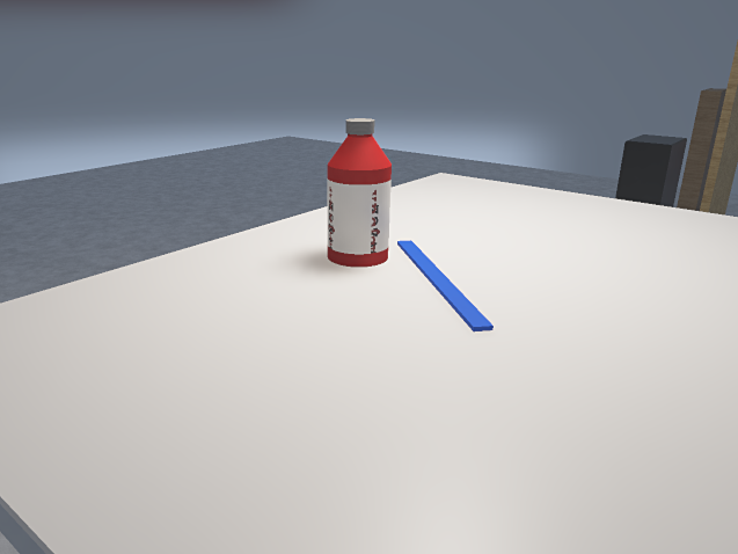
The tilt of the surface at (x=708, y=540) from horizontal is 0 deg.
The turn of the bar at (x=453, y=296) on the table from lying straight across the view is 77 deg.
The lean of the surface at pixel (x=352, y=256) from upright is 1 deg.
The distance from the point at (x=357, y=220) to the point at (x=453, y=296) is 135mm.
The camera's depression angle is 21 deg.
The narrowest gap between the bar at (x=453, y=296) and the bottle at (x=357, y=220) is 22mm.
